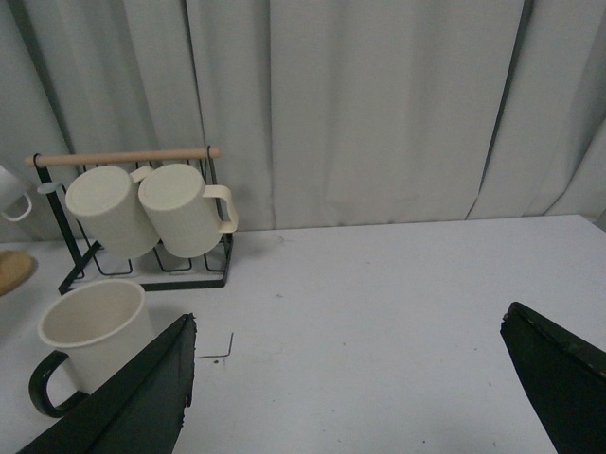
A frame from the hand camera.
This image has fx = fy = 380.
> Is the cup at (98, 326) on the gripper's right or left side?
It's left for the cup at (98, 326).
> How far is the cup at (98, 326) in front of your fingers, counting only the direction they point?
Estimated 22.6 centimetres.
